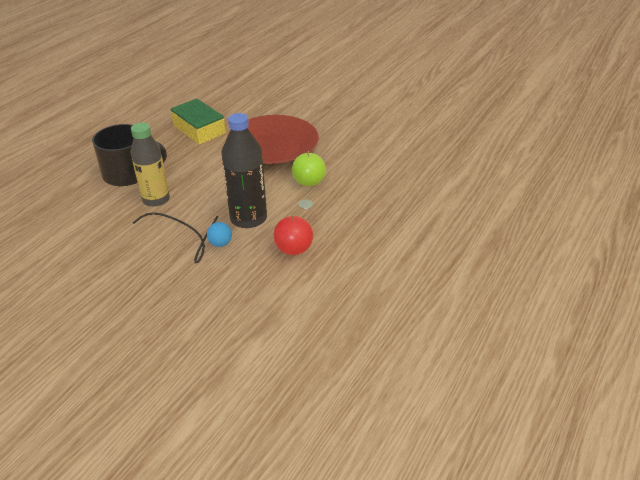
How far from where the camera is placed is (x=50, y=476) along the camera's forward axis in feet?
2.421

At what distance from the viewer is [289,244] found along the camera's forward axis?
3.234 feet

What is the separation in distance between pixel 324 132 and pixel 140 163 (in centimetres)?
39.7

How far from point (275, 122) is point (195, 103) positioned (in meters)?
0.169

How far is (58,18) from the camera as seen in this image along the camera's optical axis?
1.773 m

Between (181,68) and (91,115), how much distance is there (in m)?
0.267

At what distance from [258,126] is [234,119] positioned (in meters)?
0.328

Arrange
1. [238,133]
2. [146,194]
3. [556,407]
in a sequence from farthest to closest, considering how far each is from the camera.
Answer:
[146,194]
[238,133]
[556,407]

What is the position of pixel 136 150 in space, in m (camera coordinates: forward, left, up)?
(1.054, 0.299, 0.146)

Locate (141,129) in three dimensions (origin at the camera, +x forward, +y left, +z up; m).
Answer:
(1.041, 0.287, 0.178)

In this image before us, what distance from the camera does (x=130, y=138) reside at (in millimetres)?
1203

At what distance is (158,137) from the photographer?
4.248 feet

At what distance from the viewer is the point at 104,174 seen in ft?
3.819

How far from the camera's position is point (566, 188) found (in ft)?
3.765

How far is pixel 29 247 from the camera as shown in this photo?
1043mm

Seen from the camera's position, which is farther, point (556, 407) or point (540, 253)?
point (540, 253)

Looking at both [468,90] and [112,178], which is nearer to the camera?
[112,178]
